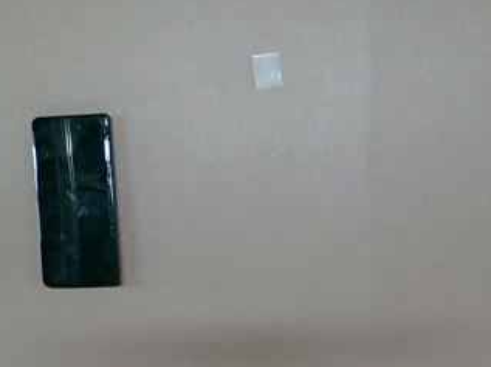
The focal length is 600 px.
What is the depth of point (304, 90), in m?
0.539
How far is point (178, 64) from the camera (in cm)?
53.8
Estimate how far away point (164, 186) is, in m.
0.553
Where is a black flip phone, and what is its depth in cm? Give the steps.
Position in the image: (75, 150)
Opposite edges: (71, 116), (81, 286)
Apparent size = √((81 − 71)² + (286 − 116)²) = 170 px
Actual size ≈ 15.5 cm
Depth = focal length × actual size / apparent size = 600 × 15.5 / 170 = 54.7 cm
